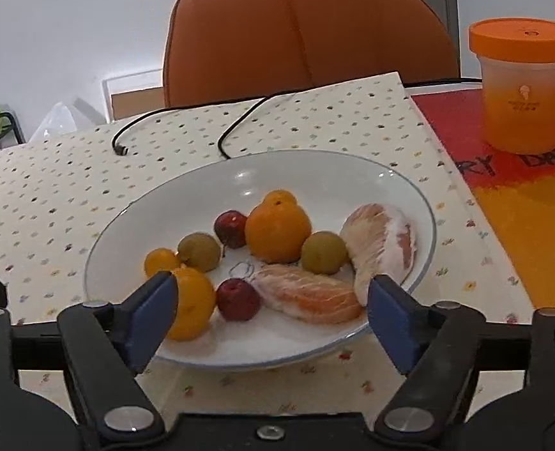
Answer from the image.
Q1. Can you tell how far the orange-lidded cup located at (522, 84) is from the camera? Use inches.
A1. The orange-lidded cup located at (522, 84) sits about 13.6 inches away.

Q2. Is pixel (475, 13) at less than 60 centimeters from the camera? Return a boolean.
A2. False

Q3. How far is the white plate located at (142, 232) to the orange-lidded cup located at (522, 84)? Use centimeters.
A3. 31.9 centimeters or so.

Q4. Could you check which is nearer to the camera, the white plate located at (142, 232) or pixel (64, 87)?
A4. The white plate located at (142, 232) is closer to the camera.

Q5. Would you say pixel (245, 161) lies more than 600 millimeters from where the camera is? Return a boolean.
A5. False

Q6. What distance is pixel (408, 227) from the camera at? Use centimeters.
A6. Around 25.2 centimeters.

